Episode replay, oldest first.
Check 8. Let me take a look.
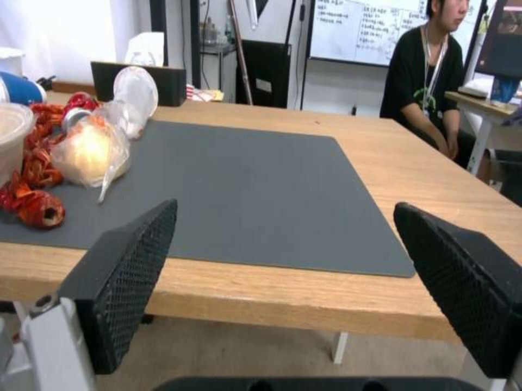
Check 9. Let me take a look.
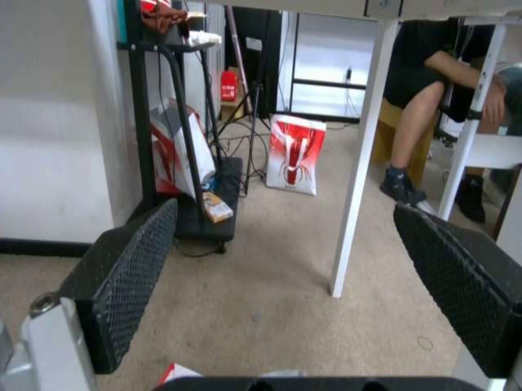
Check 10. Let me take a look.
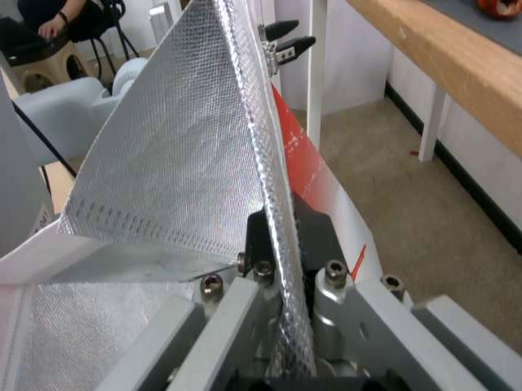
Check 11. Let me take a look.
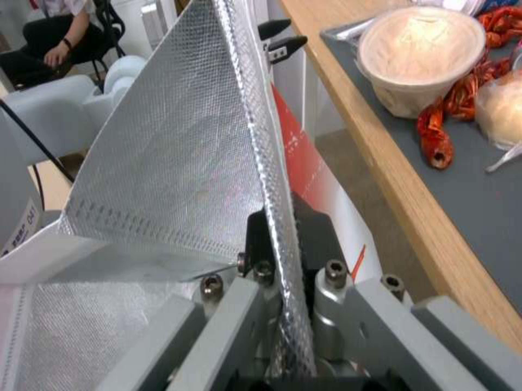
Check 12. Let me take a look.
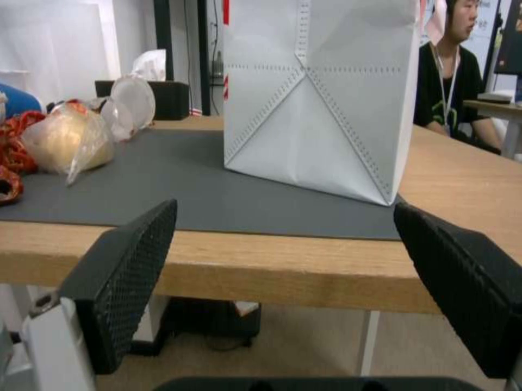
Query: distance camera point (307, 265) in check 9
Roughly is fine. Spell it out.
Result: one hundred seven centimetres
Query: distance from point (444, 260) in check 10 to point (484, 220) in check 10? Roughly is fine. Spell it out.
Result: twenty-three centimetres
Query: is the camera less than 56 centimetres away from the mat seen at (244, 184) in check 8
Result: yes
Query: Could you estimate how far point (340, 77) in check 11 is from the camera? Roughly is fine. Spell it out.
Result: forty-eight centimetres
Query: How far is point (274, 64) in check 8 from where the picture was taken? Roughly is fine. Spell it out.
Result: two hundred sixty-five centimetres
